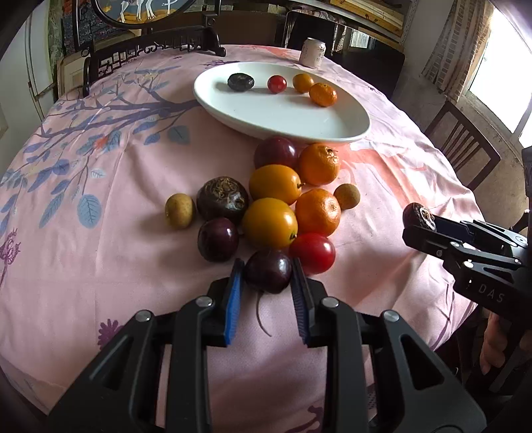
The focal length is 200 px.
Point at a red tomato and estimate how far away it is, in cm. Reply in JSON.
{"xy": [312, 252], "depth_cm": 12.6}
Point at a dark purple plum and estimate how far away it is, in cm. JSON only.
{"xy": [268, 274], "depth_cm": 10.5}
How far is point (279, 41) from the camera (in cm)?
90.5
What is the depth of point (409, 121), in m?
0.360
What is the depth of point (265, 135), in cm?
18.4
